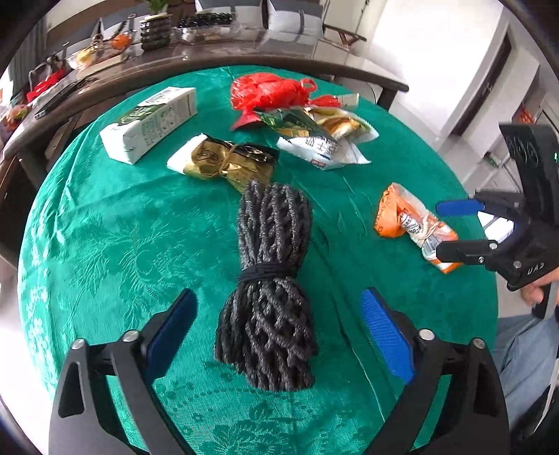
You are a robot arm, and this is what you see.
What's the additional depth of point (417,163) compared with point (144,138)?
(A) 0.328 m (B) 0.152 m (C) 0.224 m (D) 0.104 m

(D) 0.104 m

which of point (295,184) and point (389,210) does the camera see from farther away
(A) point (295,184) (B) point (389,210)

(A) point (295,184)

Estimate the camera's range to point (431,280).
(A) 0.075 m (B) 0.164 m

(B) 0.164 m

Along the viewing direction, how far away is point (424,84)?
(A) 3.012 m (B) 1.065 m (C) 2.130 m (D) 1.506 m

(D) 1.506 m

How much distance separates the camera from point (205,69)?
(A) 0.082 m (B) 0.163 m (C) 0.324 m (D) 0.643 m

(C) 0.324 m

